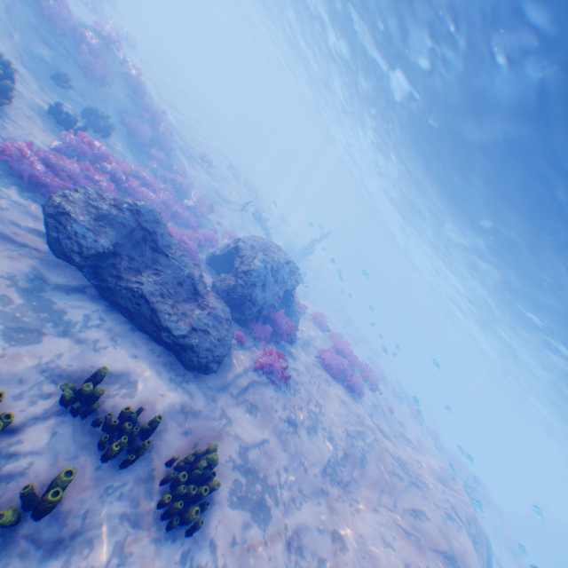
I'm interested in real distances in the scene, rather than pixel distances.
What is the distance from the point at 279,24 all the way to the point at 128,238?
38469mm

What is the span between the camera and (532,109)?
32.5 feet

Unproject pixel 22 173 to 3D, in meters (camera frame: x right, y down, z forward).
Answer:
(-6.21, -2.62, 6.75)

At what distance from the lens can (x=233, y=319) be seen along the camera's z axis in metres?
9.62

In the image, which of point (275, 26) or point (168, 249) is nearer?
point (168, 249)

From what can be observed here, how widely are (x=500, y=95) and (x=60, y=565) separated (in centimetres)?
1690

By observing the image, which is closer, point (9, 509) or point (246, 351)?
point (9, 509)

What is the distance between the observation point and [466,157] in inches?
605

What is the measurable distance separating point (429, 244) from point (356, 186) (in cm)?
2581

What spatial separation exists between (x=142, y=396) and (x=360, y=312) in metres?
52.4

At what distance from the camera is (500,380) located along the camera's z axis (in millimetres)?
45344

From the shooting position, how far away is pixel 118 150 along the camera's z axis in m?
12.6

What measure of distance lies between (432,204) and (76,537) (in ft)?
90.4

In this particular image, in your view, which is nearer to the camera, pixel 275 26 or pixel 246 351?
pixel 246 351

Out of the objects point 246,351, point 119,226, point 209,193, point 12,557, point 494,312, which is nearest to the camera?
point 12,557

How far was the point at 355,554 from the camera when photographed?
19.5 ft

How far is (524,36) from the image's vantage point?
28.2 ft

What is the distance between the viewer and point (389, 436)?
11789mm

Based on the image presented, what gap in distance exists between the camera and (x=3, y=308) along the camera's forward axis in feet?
15.5

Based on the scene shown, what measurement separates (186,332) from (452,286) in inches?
1480

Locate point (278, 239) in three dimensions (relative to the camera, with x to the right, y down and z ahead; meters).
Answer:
(-0.67, -5.23, 33.16)

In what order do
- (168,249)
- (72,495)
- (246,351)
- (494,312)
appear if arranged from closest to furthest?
1. (72,495)
2. (168,249)
3. (246,351)
4. (494,312)

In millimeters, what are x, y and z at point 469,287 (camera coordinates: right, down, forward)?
(19292, 324, 29609)
